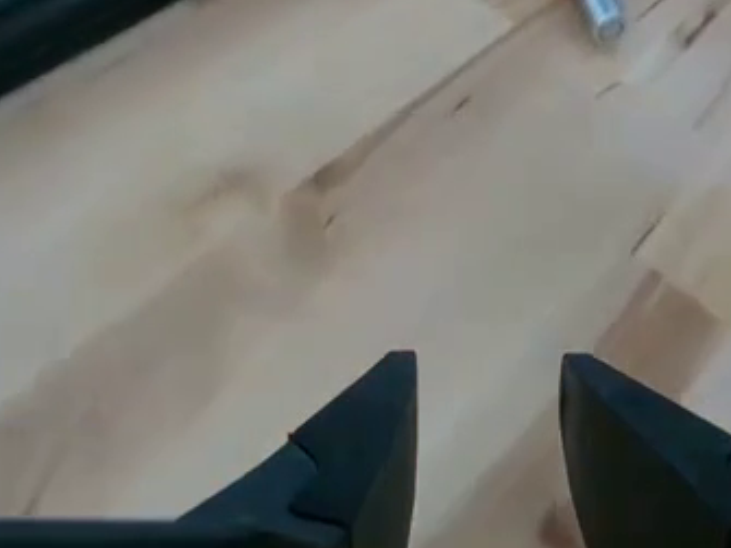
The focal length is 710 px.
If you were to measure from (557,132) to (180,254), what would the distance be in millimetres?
134

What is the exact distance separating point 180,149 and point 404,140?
7.4 centimetres

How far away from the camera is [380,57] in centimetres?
26.0

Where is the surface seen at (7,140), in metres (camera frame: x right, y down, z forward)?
(-0.114, -0.043, 0.235)

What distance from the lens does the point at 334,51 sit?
0.855ft

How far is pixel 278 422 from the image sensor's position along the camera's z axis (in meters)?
0.191

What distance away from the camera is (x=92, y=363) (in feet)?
0.651

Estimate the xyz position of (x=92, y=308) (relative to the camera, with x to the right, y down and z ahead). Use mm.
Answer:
(-76, 10, 206)

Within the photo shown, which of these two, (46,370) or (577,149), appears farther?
(577,149)

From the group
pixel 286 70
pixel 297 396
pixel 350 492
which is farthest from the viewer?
pixel 286 70

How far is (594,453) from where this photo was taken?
8.5 cm

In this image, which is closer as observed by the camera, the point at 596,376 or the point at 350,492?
the point at 350,492

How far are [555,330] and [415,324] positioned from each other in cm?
4.2

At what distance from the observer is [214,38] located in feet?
0.860

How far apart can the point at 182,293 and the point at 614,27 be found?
0.190 m

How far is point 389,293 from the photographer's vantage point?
211 mm

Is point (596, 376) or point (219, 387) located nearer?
point (596, 376)

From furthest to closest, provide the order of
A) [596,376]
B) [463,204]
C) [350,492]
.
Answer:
[463,204]
[596,376]
[350,492]

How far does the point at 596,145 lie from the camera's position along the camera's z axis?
0.795 ft

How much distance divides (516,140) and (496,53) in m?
0.042

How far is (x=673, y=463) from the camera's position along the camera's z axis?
0.221 feet

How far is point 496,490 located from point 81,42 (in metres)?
0.204

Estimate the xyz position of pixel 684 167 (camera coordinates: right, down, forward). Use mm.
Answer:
(112, -38, 239)
